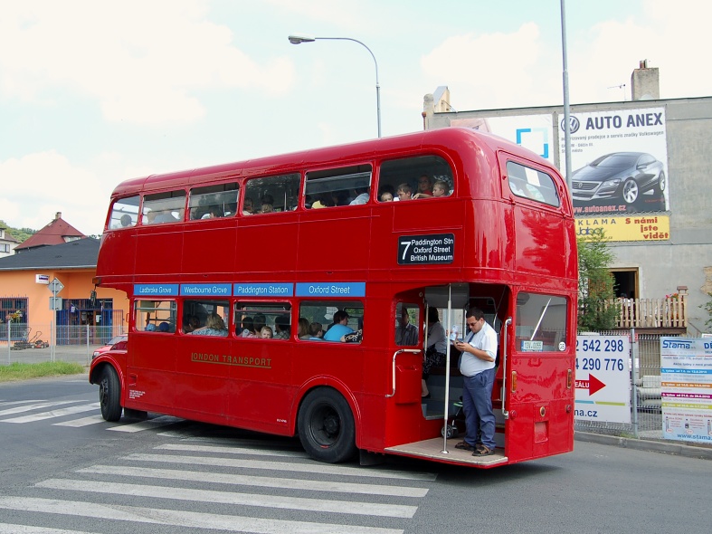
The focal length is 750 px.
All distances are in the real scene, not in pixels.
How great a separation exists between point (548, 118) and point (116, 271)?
20.2m

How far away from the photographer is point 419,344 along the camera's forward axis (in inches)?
370

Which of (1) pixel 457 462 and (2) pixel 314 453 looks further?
(2) pixel 314 453

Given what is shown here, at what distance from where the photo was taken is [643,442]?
1204 centimetres

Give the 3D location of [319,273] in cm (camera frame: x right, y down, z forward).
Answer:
(-48, 9, 992)

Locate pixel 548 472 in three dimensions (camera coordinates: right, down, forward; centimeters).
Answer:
(242, 257, 943)

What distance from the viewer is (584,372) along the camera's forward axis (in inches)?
509

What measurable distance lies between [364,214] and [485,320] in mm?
2002

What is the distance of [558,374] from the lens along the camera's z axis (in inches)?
369

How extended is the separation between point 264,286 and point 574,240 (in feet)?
14.1

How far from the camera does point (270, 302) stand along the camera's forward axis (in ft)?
34.7

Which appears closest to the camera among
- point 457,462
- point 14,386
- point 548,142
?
point 457,462

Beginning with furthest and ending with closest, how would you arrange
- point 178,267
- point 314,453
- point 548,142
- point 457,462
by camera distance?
1. point 548,142
2. point 178,267
3. point 314,453
4. point 457,462

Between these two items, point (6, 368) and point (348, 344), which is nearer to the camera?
point (348, 344)

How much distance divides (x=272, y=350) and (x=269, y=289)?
87cm

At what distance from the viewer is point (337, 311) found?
9771 mm

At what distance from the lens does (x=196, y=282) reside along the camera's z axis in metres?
11.7

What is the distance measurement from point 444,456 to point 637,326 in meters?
20.1

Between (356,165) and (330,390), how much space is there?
294cm

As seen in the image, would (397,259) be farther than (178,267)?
No

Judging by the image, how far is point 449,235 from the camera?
27.9 ft

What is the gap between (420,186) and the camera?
9008mm

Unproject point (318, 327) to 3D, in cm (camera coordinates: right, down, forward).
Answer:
(-50, 81, 1003)
